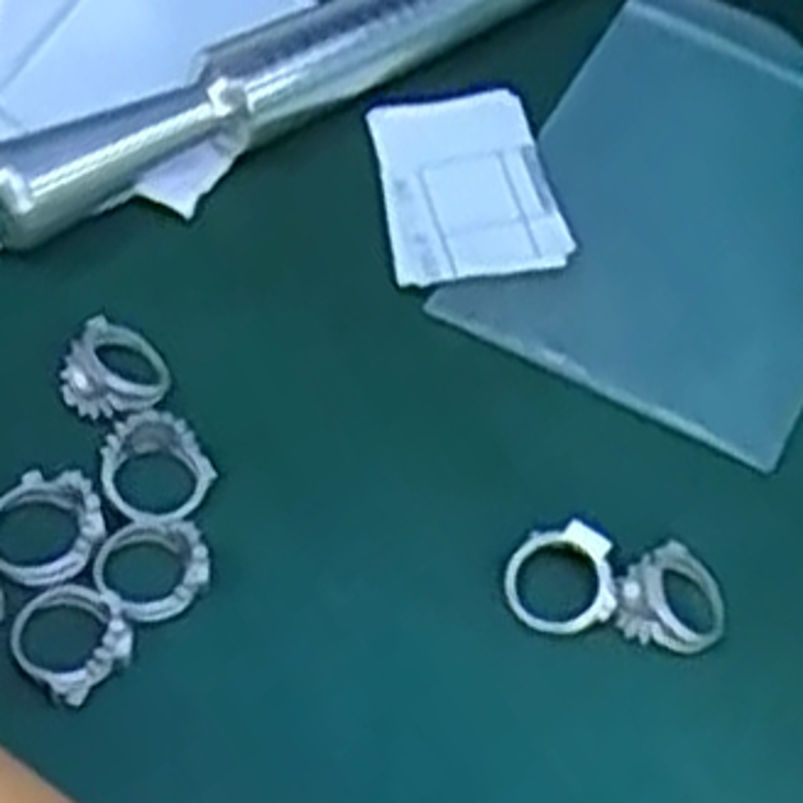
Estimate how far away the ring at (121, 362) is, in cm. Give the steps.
Opposite edges: (58, 374), (170, 374)
Actual size ≈ 2.3 cm
Size in the image = 170 - 58 = 112 px
Focal length ≈ 1710 px
Distance = focal length · actual size / size in the image = 1710 · 2.3 / 112 = 35.1 cm
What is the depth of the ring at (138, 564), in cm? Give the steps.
Opposite edges: (92, 573), (211, 573)
Actual size ≈ 2.3 cm
Size in the image = 211 - 92 = 119 px
Distance = focal length · actual size / size in the image = 1710 · 2.3 / 119 = 33.1 cm
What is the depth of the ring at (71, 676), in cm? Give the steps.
Opposite edges: (30, 599), (107, 681)
Actual size ≈ 2.1 cm
Size in the image = √((107 - 30)² + (681 - 599)²) = 112 px
Distance = focal length · actual size / size in the image = 1710 · 2.1 / 112 = 32.1 cm
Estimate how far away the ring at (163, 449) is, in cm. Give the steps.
Opposite edges: (99, 475), (217, 475)
Actual size ≈ 2.4 cm
Size in the image = 217 - 99 = 118 px
Distance = focal length · actual size / size in the image = 1710 · 2.4 / 118 = 34.8 cm
